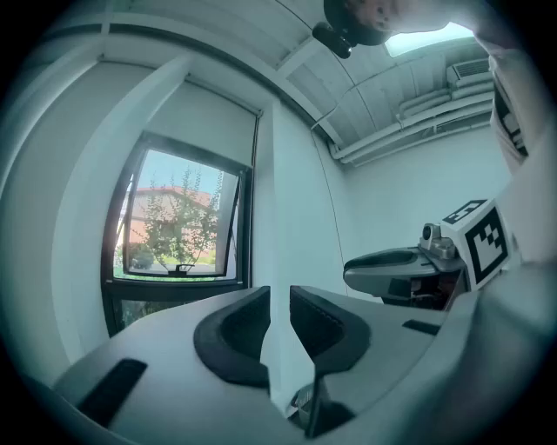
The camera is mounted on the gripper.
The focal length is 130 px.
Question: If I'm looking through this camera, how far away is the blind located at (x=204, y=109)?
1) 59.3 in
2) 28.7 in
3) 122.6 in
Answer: 2

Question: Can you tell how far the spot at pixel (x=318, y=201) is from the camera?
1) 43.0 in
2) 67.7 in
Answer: 1

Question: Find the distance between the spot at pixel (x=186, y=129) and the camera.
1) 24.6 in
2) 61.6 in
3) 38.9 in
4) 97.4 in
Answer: 1

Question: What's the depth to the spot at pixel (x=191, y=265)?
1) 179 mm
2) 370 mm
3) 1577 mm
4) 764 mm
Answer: 4

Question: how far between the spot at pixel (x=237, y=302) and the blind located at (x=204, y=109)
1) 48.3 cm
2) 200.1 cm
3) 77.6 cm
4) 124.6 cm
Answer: 4

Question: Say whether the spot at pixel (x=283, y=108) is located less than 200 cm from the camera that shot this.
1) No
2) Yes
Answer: 2

